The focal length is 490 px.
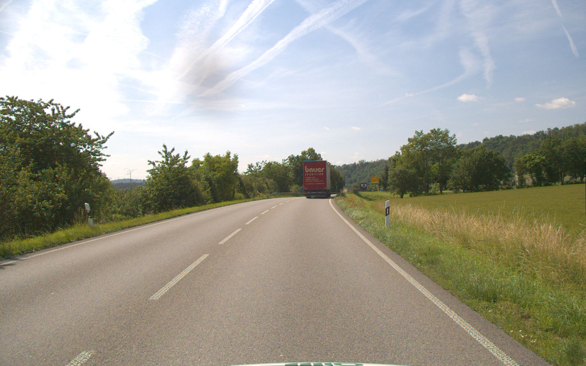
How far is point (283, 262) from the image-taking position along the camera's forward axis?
9.30m

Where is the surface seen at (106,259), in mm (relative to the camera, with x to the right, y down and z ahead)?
(-3879, 1524, 9967)

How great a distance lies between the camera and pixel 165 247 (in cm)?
1163

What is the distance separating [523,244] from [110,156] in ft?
101

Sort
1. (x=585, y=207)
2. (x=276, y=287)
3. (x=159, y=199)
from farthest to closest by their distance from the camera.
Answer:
1. (x=159, y=199)
2. (x=585, y=207)
3. (x=276, y=287)

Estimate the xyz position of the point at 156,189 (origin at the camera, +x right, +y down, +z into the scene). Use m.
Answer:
(-10.82, 0.72, 37.72)

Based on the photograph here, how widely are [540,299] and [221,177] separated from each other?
46.9 meters

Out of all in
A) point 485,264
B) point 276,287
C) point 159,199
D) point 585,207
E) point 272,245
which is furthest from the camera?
point 159,199

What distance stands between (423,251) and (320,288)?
400cm

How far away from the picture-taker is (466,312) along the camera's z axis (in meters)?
5.95

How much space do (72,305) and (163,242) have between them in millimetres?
6520

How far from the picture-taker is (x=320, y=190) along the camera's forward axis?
53188mm

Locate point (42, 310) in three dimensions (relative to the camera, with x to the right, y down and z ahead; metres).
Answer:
(-3.07, 1.49, 5.92)

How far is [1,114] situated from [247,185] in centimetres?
3693

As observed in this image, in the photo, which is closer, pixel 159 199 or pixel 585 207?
pixel 585 207

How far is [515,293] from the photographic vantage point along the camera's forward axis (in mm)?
6506

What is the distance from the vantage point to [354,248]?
11.6 metres

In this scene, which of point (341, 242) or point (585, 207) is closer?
point (341, 242)

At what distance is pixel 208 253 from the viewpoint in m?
10.6

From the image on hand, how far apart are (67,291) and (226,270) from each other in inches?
100

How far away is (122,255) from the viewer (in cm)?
1040

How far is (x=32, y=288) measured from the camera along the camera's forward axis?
717cm
